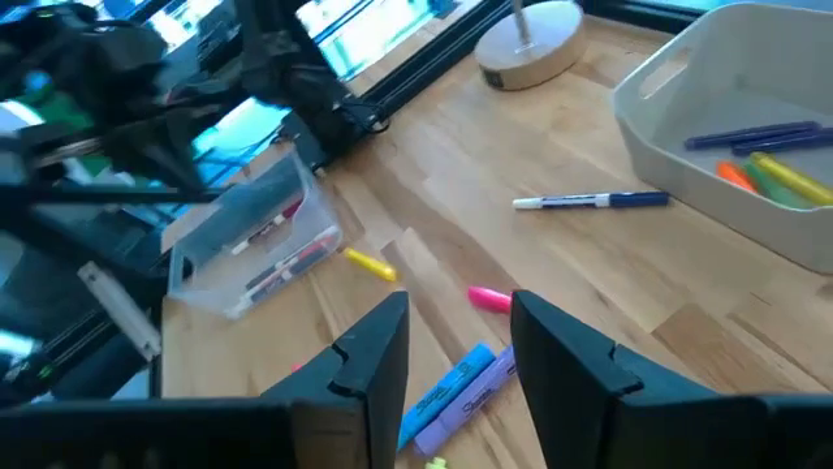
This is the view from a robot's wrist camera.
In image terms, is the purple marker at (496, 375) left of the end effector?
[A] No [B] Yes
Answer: A
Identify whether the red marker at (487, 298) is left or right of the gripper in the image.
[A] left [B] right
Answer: B
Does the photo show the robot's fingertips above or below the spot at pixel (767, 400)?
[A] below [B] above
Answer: B
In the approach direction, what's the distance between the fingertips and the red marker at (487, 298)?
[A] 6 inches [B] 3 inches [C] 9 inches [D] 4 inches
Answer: C
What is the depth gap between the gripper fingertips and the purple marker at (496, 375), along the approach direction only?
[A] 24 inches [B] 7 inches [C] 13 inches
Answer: B
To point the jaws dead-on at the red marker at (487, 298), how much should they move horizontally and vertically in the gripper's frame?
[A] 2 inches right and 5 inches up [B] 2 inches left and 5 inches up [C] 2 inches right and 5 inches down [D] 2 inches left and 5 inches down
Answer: C
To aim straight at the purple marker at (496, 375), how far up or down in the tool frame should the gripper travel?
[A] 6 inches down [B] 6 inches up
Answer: A
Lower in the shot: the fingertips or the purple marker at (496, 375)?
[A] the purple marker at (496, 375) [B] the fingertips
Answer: A
